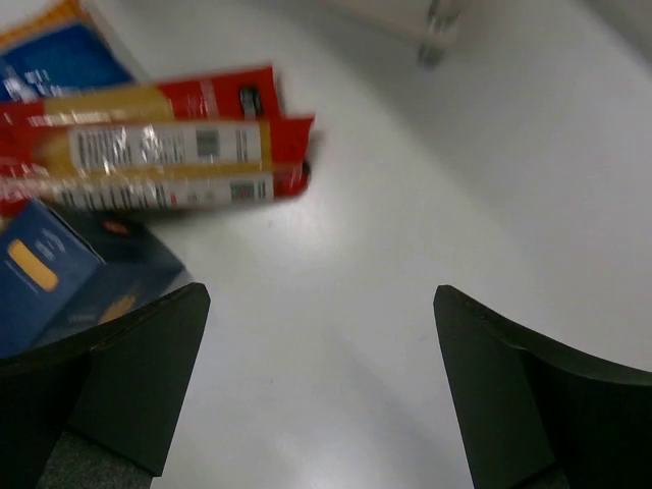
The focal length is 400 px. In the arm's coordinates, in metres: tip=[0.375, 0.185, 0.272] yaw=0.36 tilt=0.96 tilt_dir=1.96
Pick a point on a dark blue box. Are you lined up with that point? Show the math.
Dark blue box: pixel (75, 269)
Going straight down, the gripper lands at: (344, 284)
Offset right in the image ~ -0.188 m
Offset up in the image ~ 0.011 m
Image right, in the arm's axes = (cos(yaw), sin(yaw)) = (cos(0.36), sin(0.36)) = (0.936, 0.352)
Image up, in the arm's axes = (-sin(yaw), cos(yaw)) = (-0.352, 0.936)
Move = offset right * image right + offset up * image up = -0.188 * (0.936, 0.352) + 0.011 * (-0.352, 0.936) = (-0.180, -0.056) m
Target = tip + move = (0.375, 0.185) + (-0.180, -0.056) = (0.195, 0.129) m
Length of the move = sqrt((-0.180)**2 + (-0.056)**2) = 0.189 m
Lined up (within 0.02 m)? 0.189 >= 0.02, so no
